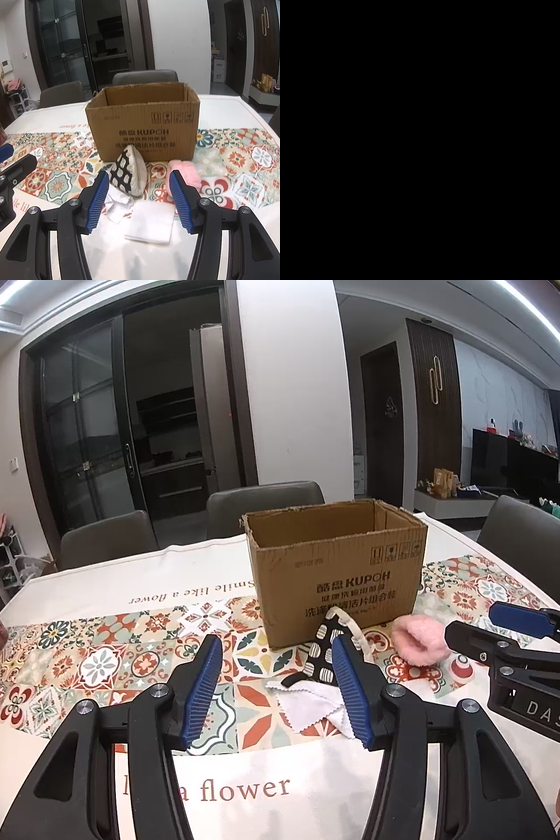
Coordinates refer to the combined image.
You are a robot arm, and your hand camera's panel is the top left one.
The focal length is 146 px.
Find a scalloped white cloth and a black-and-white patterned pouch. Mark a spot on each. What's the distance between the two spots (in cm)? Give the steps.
Scalloped white cloth: pixel (116, 205), depth: about 25.9 cm
Black-and-white patterned pouch: pixel (131, 176), depth: about 27.1 cm
Gap across the image: about 6.5 cm
Depth gap = 27.1 - 25.9 = 1.2 cm
Straight-line distance = sqrt(gap across the image^2 + depth gap^2) = sqrt(6.5^2 + 1.2^2) = 6.6 cm
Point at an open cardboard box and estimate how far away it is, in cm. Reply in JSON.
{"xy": [144, 128], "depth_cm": 29.4}
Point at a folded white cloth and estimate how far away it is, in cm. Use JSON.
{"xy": [151, 221], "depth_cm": 23.1}
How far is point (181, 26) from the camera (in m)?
1.067
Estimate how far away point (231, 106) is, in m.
0.549
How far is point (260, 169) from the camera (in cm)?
27.0
